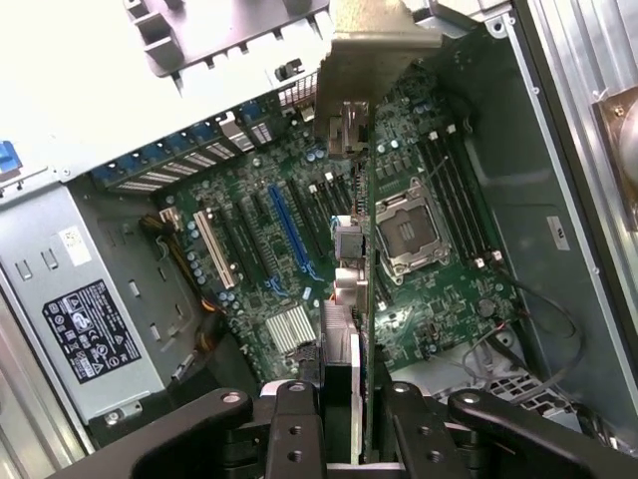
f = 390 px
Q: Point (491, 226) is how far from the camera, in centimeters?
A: 43.0 centimeters
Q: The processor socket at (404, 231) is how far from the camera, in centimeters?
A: 42.5 centimeters
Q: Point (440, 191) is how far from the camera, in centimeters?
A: 42.3 centimeters
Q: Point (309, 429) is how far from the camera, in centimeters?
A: 8.9 centimeters
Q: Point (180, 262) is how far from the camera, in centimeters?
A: 41.0 centimeters
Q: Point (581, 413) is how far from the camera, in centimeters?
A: 39.4 centimeters
